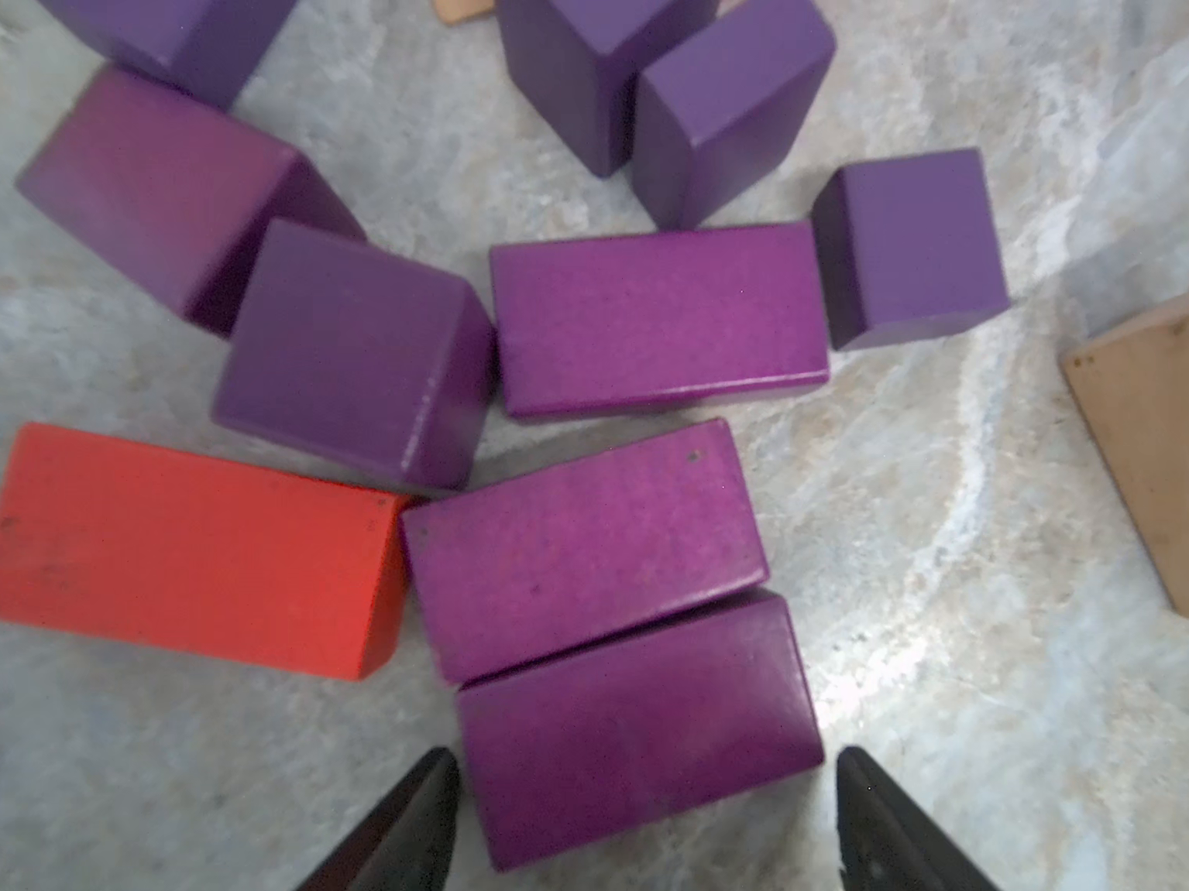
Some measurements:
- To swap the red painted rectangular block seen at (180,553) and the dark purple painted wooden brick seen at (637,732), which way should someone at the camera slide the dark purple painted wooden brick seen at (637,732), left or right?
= left
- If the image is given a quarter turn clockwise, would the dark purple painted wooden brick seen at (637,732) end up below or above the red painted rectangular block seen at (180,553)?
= below
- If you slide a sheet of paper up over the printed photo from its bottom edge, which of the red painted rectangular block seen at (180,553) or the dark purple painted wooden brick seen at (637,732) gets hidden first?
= the dark purple painted wooden brick
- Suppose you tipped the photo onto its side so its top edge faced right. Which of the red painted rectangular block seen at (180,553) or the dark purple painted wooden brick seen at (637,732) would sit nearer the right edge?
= the red painted rectangular block
